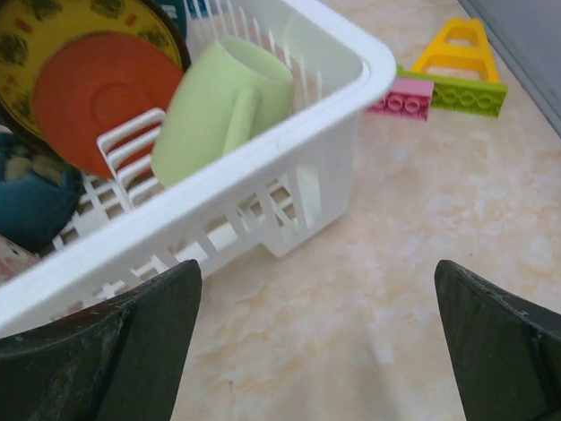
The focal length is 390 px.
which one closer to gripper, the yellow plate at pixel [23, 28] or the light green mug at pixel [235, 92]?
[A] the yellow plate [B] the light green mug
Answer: B
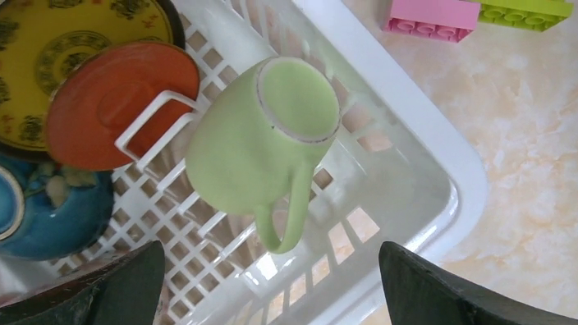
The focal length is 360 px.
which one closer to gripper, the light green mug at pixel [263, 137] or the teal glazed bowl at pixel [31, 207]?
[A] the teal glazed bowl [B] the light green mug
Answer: B
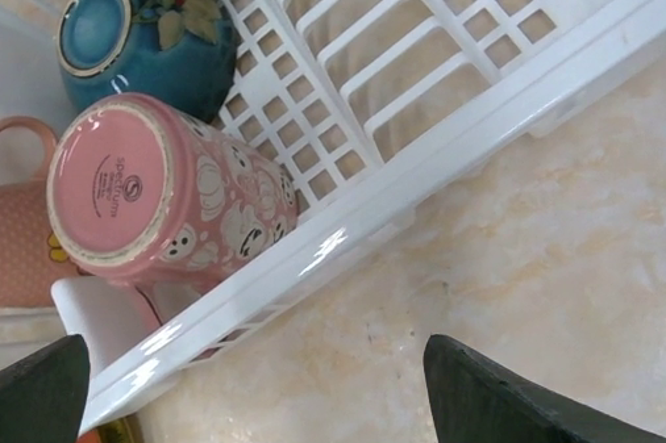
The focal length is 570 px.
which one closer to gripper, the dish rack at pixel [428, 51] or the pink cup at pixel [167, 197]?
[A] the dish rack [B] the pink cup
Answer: B
